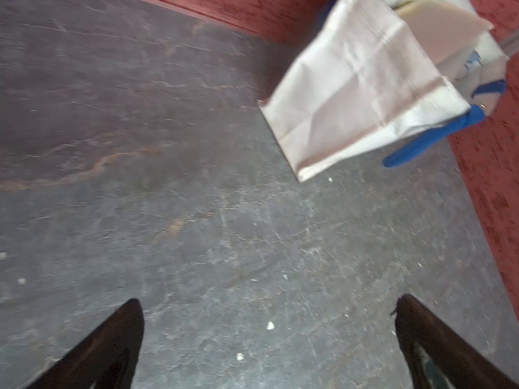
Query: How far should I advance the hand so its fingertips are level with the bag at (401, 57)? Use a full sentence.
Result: The forward distance from the fingertips along the gripper's pointing direction to the bag at (401, 57) is 22.7 centimeters.
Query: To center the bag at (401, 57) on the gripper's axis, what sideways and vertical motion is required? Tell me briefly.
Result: Move the gripper 13.8 centimeters right and 6.0 centimeters up.
